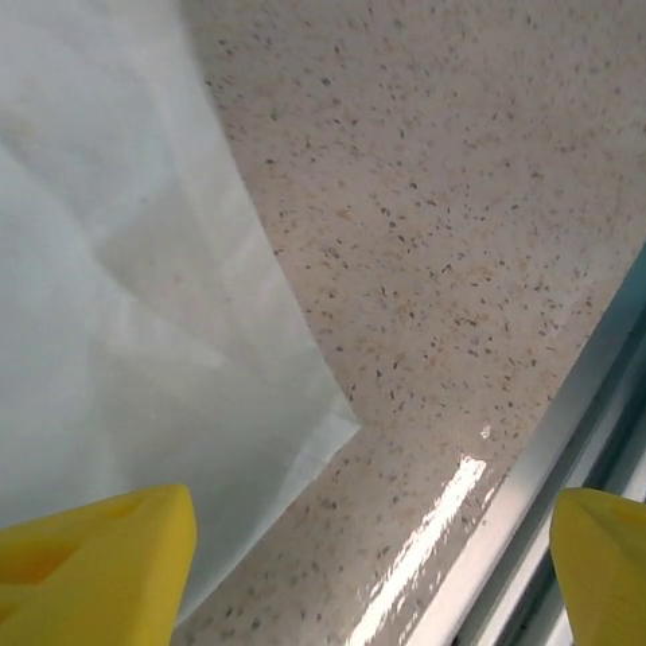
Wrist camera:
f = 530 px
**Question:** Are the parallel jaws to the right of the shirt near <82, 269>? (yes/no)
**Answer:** Yes.

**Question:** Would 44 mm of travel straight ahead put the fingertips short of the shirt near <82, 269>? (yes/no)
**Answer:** Yes.

